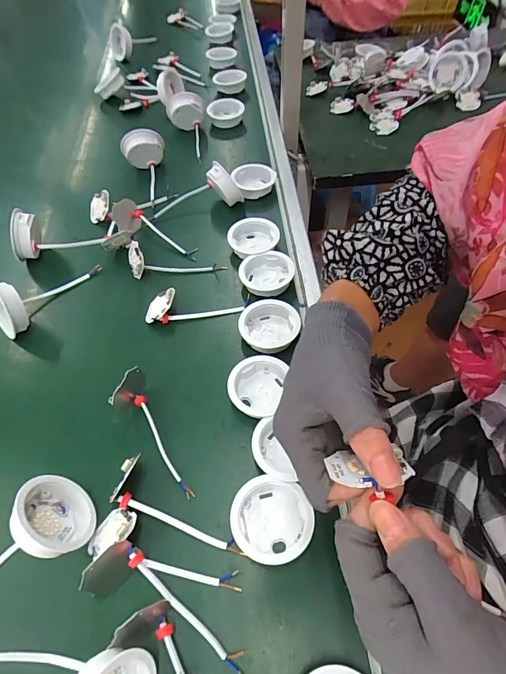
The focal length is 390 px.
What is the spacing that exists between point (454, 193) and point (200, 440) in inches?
12.98

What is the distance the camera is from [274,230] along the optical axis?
556 mm

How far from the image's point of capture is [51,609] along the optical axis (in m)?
0.335

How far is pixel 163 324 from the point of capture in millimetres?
491

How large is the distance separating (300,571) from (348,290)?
248mm

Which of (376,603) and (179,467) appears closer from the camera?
(376,603)

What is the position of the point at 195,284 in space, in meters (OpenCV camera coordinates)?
(-0.080, -0.073, 0.537)

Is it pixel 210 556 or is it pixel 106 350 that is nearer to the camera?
pixel 210 556

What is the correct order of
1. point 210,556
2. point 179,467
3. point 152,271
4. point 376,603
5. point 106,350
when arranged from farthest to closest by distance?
point 152,271 → point 106,350 → point 179,467 → point 210,556 → point 376,603

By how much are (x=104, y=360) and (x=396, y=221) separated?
36.2 cm

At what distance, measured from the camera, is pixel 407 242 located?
1.083 ft

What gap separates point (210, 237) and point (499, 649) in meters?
0.547

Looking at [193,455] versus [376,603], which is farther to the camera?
[193,455]

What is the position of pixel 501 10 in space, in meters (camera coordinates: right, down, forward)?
(1.233, -1.622, 1.925)

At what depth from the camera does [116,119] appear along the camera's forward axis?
0.783 m

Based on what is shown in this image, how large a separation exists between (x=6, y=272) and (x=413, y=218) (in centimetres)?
55.7

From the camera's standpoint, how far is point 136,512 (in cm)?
35.6

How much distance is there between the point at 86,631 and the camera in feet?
1.066

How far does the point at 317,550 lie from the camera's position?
349mm

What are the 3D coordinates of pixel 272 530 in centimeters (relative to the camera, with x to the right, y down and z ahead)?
(1.8, 17.7, 35.5)

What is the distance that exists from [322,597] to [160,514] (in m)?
0.159

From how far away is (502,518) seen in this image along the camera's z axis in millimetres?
351

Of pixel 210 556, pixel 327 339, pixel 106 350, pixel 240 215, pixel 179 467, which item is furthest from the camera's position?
pixel 240 215
